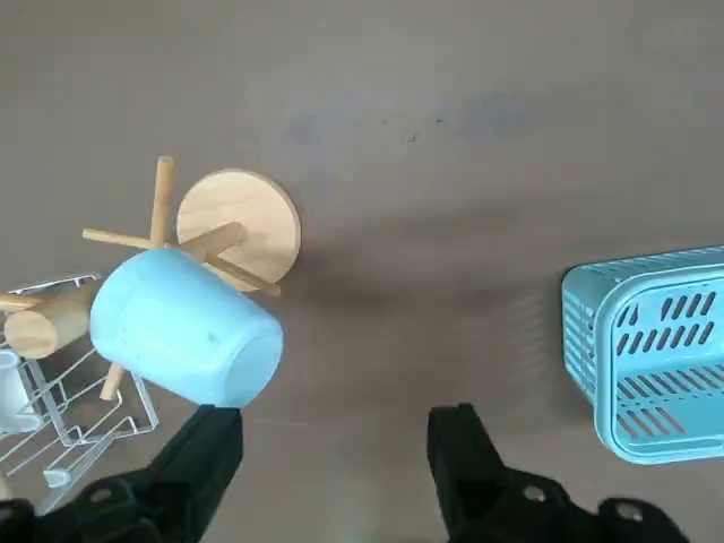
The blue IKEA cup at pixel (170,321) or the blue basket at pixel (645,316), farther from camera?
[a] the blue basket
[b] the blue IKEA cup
[a] the blue basket
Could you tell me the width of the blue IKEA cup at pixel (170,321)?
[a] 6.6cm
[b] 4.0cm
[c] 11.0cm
[a] 6.6cm
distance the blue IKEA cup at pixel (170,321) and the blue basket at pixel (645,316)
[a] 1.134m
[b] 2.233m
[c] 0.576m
[c] 0.576m
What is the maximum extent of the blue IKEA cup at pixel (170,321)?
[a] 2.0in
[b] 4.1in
[b] 4.1in
